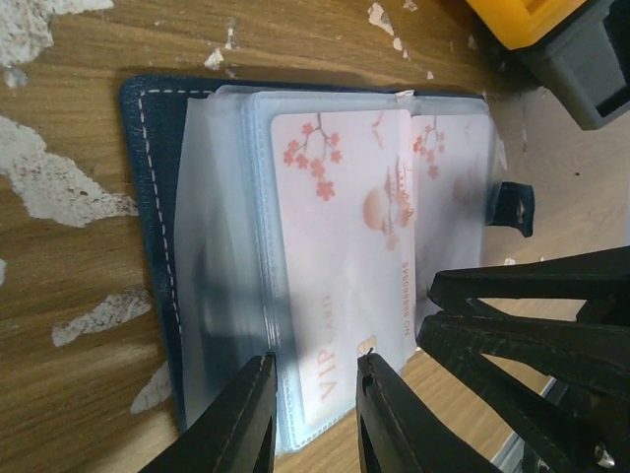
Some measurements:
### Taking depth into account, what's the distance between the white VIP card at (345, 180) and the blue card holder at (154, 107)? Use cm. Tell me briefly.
Around 5.0 centimetres, point to point.

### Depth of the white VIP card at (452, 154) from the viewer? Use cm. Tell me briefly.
Estimated at 15.1 centimetres.

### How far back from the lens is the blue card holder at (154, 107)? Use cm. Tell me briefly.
Close to 8.1 centimetres.

